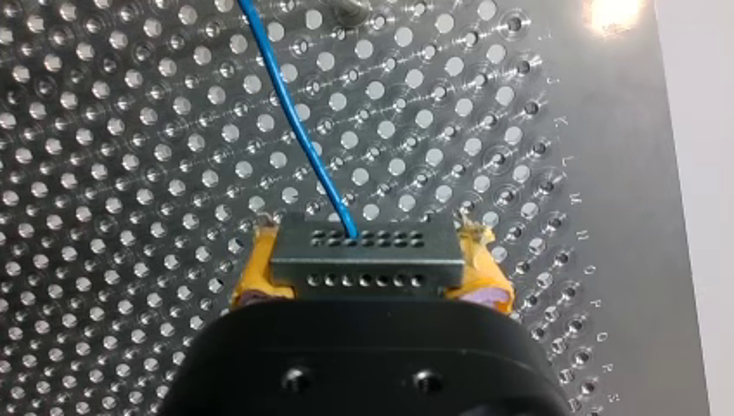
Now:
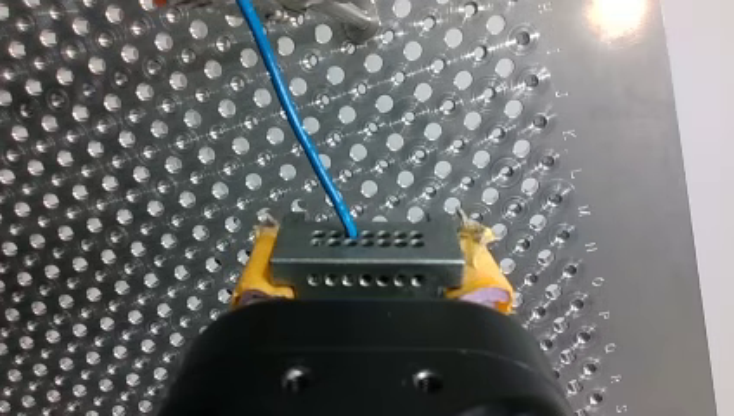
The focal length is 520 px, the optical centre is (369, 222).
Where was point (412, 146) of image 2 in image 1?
[404, 133]
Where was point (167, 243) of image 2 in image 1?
[156, 232]
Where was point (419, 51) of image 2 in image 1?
[411, 37]
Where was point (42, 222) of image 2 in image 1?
[30, 211]
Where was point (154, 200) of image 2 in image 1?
[144, 188]
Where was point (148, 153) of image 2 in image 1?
[137, 141]
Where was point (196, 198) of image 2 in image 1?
[186, 186]
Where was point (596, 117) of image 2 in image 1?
[588, 103]
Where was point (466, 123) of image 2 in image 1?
[457, 110]
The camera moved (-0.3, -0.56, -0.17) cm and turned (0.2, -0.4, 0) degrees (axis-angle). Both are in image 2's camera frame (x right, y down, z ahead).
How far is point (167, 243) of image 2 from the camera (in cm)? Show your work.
Same point in image 1: (156, 232)
Lens distortion: small
Corrected for the turn = (156, 232) rotated by (-0.2, 0.4, 0) degrees = (160, 234)
Parallax in y = 234 - 243 = -9 px, too small to triangulate
Estimated depth ~ 32.6 cm
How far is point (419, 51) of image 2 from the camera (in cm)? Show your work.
Same point in image 1: (411, 37)
Lens distortion: small
Corrected for the turn = (411, 37) rotated by (-0.2, 0.4, 0) degrees = (415, 39)
Parallax in y = 39 - 51 = -12 px
Pixels from centre = 39 - 222 = -183 px
Depth = (focal length * move down - pixels from centre * move ahead) / parallax = (520 * (-0.56) - (-183) * (-0.17)) / (-12) = (-291.2 - 31.11) / (-12) = -322.31 / (-12) = 26.9 cm
